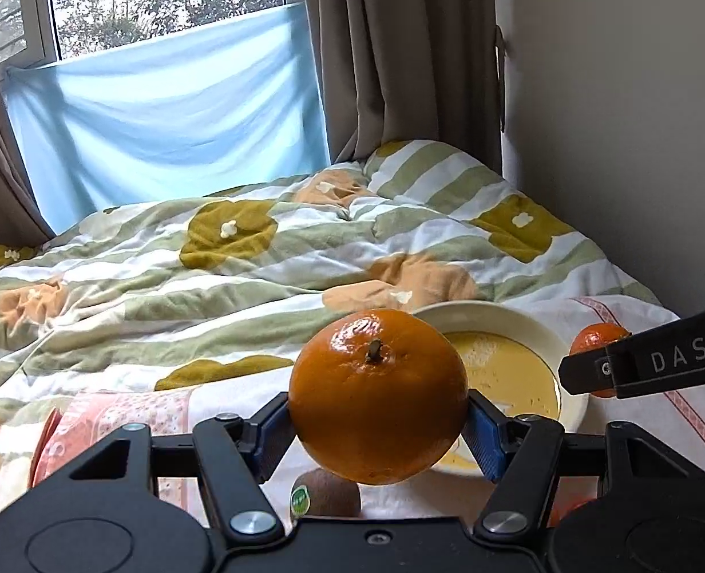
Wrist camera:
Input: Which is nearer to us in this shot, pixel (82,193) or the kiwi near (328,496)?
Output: kiwi near (328,496)
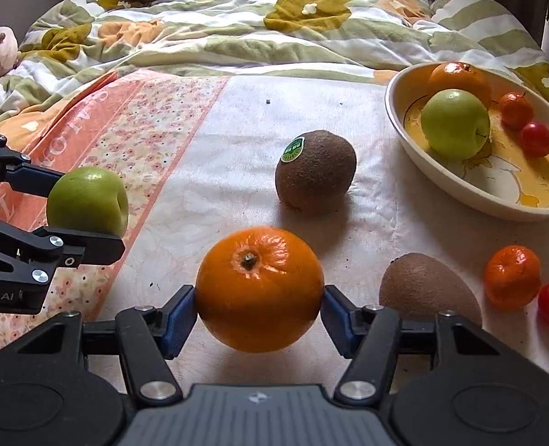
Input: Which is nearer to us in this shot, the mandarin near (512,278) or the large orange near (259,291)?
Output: large orange
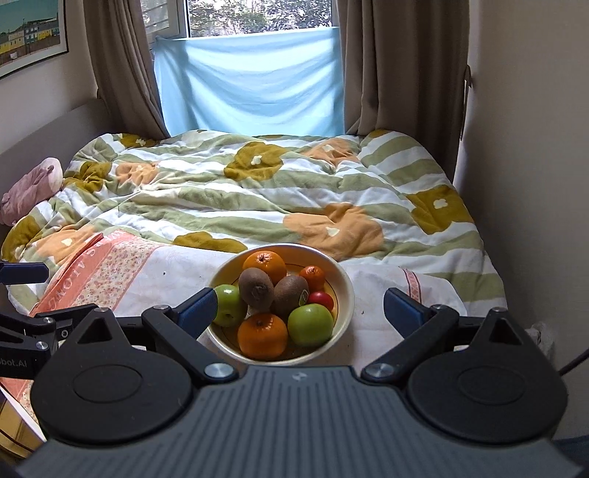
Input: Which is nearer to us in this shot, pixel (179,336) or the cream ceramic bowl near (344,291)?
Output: pixel (179,336)
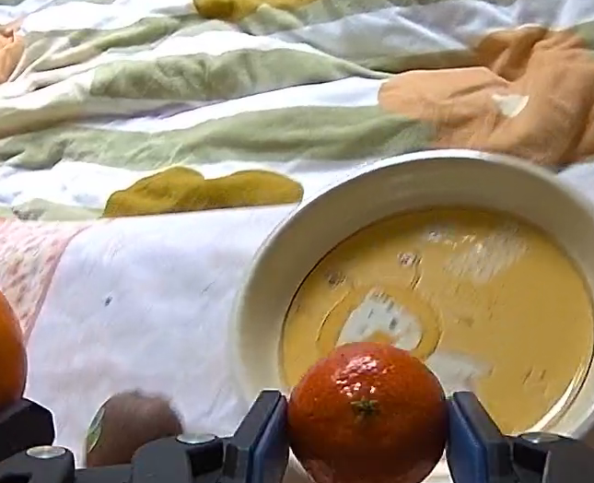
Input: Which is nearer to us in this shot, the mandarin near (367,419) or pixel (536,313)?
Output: mandarin near (367,419)
